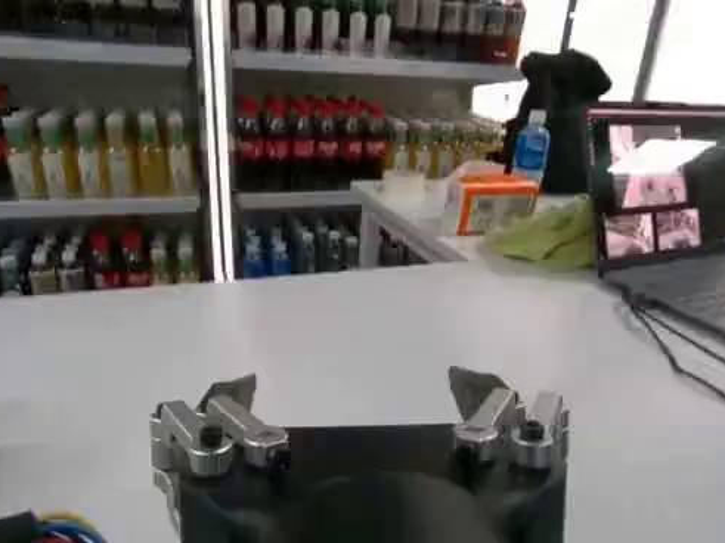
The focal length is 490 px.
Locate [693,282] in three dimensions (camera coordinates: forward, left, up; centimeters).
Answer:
(68.0, -45.1, -1.5)

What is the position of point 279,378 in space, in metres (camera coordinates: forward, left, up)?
(0.424, 0.073, -0.094)

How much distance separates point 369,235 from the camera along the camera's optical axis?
4.211 ft

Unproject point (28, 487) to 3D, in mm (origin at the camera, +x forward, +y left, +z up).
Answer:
(291, 208, -134)

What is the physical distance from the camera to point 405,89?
174.9cm

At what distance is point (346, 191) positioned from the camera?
4.585ft

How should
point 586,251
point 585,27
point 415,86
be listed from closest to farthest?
point 586,251 < point 415,86 < point 585,27

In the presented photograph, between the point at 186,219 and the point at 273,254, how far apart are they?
0.328 meters

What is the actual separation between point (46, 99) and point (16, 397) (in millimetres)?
1361

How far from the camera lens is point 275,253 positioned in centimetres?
140.3

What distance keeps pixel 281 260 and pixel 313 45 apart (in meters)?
0.596

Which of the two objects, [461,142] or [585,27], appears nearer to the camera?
[461,142]

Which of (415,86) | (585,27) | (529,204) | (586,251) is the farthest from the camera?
(585,27)

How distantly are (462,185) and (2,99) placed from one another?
1170 mm

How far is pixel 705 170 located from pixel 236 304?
29.68 inches

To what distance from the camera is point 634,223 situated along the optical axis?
72.5 centimetres

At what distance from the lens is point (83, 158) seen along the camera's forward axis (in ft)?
3.858

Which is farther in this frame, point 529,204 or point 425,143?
point 425,143

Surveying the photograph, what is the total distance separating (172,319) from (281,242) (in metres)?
0.943

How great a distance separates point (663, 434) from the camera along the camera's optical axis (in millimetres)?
390

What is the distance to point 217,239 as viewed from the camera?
1230mm

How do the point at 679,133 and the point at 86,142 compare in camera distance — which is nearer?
the point at 679,133

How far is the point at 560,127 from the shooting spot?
4.068 ft
